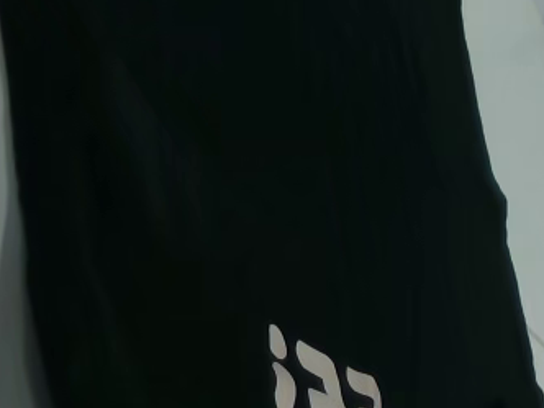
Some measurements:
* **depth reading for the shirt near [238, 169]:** 38.5 centimeters
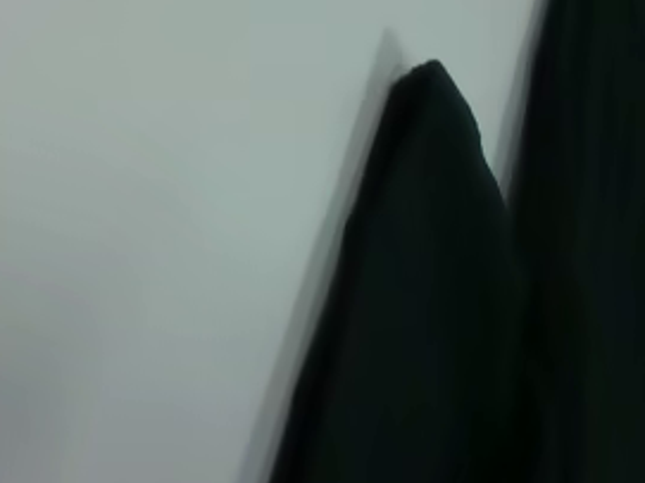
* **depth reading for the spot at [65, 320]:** 17.7 centimeters
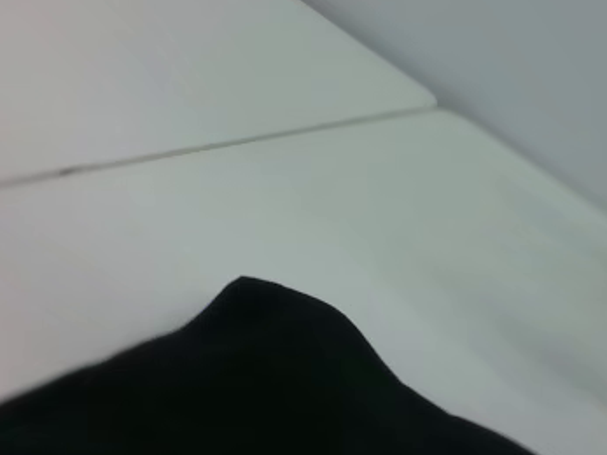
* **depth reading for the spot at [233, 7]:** 86.1 centimeters
